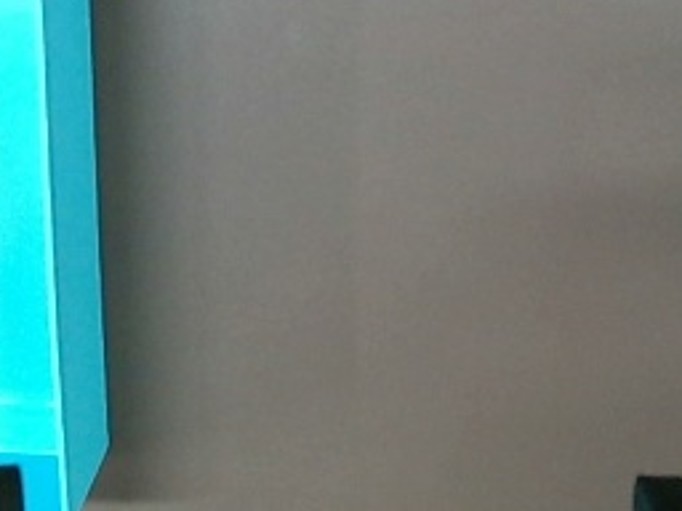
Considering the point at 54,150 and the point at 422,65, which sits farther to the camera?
the point at 422,65

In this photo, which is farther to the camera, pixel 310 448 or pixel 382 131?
pixel 310 448

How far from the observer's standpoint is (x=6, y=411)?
682mm

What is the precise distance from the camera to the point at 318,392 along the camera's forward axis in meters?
0.658

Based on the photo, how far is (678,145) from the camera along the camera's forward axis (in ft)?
1.948

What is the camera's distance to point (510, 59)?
589 mm

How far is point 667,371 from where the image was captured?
634 mm

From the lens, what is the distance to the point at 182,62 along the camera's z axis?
1.990 feet

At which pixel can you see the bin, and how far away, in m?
(73, 216), 0.589 m

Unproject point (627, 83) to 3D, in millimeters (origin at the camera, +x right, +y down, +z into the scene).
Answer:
(167, -100, 586)

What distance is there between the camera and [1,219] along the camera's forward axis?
2.119 ft

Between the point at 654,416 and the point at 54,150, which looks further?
the point at 654,416

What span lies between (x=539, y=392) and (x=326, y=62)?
24.1 centimetres

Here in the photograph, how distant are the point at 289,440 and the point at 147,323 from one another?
0.115 meters

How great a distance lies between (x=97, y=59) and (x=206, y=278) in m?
0.147

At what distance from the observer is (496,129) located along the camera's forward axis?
23.66 inches

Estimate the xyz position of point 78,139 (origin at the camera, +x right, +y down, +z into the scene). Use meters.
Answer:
(-0.148, -0.067, 0.587)

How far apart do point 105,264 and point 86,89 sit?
11.2 cm
